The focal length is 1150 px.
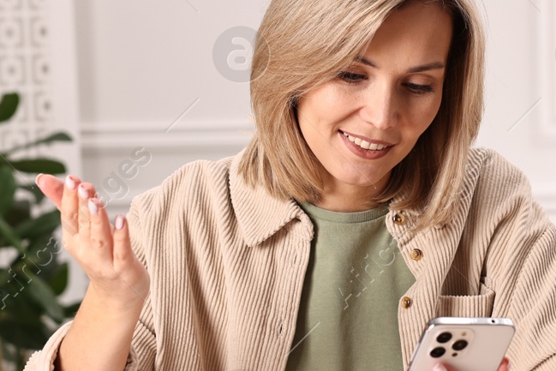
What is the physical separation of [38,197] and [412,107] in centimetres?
203

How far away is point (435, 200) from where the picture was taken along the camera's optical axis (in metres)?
1.55

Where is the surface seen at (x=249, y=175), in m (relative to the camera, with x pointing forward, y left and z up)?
(1.62, 0.04, 0.01)

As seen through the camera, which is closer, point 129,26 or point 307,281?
point 307,281

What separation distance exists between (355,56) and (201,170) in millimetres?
334

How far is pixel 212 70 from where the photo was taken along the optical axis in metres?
3.61

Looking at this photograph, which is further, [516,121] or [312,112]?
[516,121]

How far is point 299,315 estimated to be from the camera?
157 cm

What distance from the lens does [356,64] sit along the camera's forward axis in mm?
1435

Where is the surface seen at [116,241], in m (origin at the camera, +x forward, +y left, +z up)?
(1.28, 0.17, -0.06)

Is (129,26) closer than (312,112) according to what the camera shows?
No

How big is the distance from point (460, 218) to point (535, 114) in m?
2.08

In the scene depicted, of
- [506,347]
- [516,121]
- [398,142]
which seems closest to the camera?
[506,347]

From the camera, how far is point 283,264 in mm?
1565

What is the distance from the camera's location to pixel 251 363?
1554 millimetres

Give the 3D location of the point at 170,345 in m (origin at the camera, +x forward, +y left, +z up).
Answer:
(1.55, 0.14, -0.21)

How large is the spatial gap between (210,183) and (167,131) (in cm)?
199

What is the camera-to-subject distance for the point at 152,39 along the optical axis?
3.61 m

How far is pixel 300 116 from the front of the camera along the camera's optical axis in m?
1.54

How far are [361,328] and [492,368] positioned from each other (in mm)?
425

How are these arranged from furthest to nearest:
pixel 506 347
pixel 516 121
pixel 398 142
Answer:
pixel 516 121, pixel 398 142, pixel 506 347

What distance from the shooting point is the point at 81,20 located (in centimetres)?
362

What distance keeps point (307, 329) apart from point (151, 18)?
220 centimetres
